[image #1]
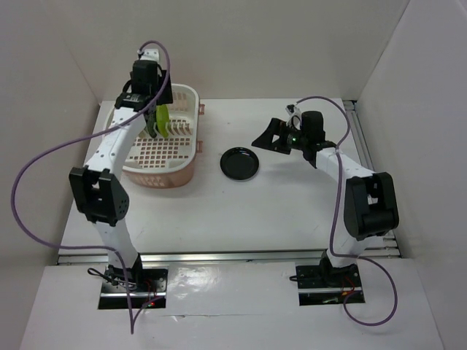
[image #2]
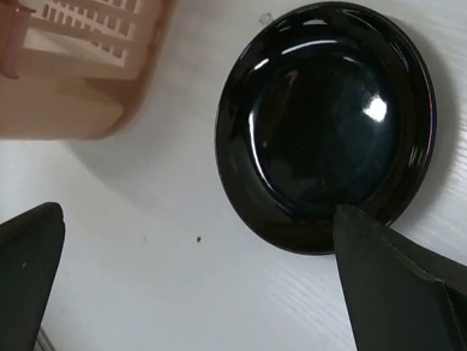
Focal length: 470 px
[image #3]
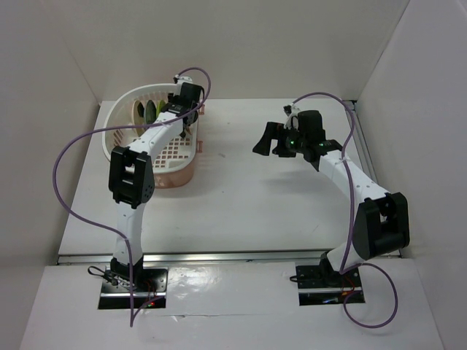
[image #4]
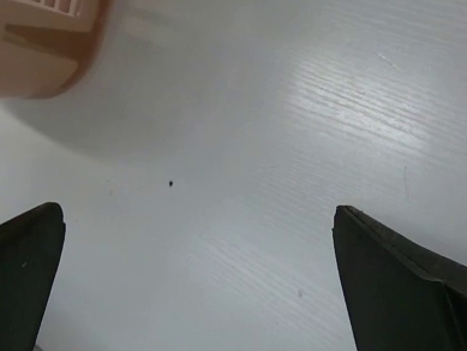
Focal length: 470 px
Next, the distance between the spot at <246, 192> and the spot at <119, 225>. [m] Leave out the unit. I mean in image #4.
0.129
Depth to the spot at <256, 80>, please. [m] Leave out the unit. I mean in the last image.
0.328
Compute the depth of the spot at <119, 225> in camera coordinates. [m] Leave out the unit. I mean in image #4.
0.402
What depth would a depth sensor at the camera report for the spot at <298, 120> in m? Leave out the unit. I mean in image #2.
0.297
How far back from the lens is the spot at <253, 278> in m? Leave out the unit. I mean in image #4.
0.336
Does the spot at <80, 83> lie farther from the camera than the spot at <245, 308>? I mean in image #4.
Yes.
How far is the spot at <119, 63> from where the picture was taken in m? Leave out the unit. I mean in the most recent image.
0.395
